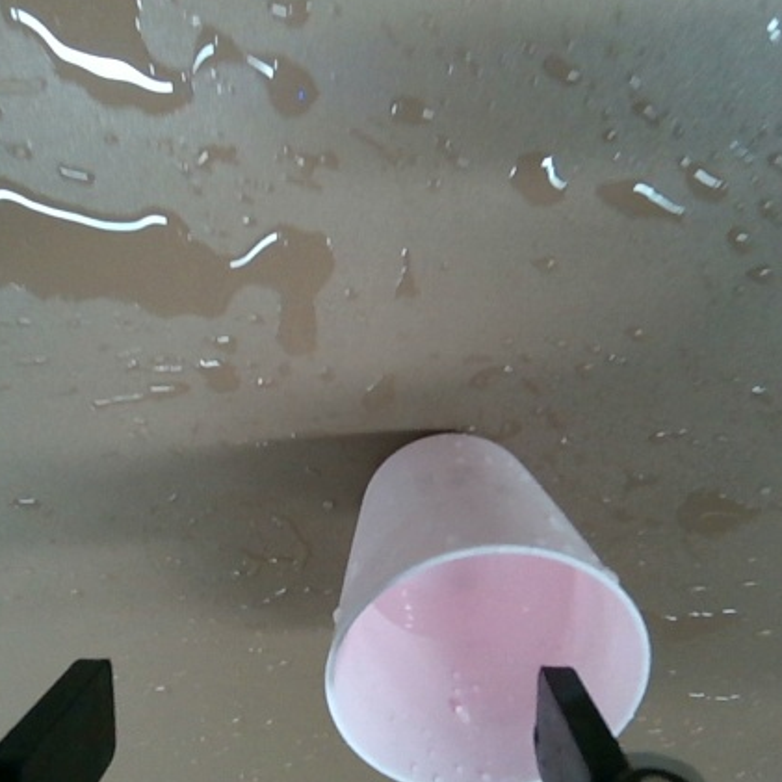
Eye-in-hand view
(1) Please report the left/right offset of the cup from the gripper. No need to be exact.
Solution: 3 centimetres to the right
(2) How far past the fingertips, in the pointing direction, is the cup? No need to be exact.
Solution: 5 centimetres
